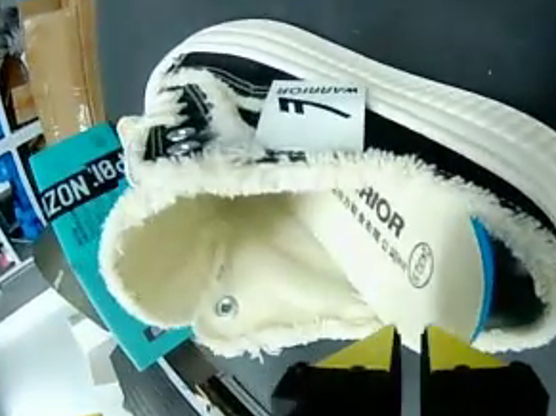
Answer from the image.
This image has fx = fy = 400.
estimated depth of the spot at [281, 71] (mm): 160
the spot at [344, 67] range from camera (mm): 150
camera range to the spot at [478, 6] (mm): 110
